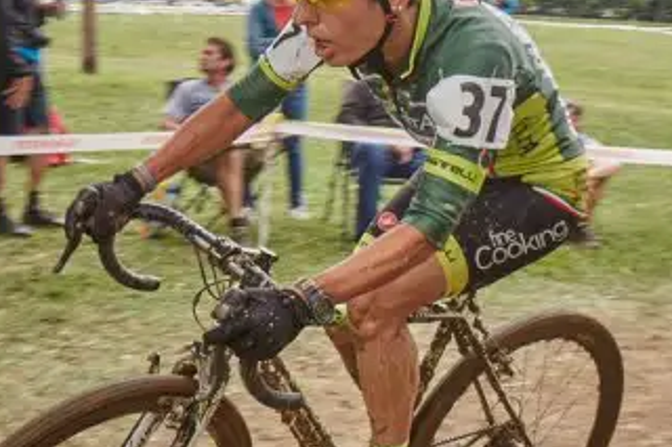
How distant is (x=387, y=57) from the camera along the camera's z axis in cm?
306

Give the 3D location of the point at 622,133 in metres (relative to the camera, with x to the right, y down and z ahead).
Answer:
(4.61, -1.45, 16.52)

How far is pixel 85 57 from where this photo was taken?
21.0 meters

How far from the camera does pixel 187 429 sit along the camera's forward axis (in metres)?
2.87

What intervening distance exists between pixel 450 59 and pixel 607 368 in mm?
1705

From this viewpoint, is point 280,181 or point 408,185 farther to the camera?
point 280,181

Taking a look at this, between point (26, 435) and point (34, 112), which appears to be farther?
point (34, 112)

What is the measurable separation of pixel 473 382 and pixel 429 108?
1.20m

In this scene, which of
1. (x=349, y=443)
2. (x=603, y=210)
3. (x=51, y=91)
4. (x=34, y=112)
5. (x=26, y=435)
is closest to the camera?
(x=26, y=435)

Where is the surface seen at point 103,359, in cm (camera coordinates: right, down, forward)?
(-134, 79, 584)

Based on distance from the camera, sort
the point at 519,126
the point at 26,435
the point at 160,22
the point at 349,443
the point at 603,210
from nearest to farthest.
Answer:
the point at 26,435 < the point at 519,126 < the point at 349,443 < the point at 603,210 < the point at 160,22

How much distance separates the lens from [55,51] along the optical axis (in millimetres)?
26582

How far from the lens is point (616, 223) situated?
991cm

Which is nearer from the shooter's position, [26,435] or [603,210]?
[26,435]

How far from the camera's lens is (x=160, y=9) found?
195ft

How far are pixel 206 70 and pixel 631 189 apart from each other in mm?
5479

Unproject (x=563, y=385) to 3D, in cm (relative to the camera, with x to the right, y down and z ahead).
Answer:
(89, 63, 399)

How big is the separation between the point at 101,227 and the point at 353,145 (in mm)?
6121

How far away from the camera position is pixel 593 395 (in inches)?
161

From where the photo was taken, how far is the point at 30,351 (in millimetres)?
5914

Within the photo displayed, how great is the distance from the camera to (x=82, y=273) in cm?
742

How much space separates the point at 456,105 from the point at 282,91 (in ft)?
2.54

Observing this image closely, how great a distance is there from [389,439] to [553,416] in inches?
38.2
